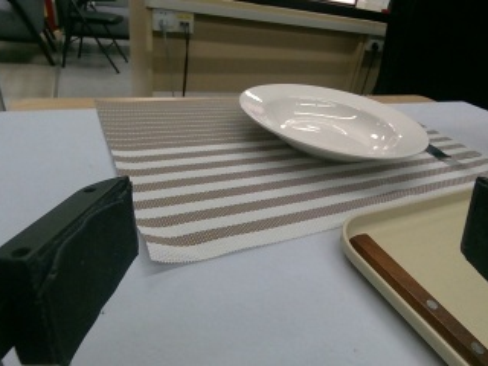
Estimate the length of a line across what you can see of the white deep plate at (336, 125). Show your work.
Real span ≈ 19.7 cm
Edges: (240, 101), (425, 147)
Span in the image = sqrt((425 - 240)^2 + (147 - 101)^2) = 191 px
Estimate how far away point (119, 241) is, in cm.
8.4
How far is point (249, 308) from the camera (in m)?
0.176
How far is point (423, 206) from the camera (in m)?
0.280
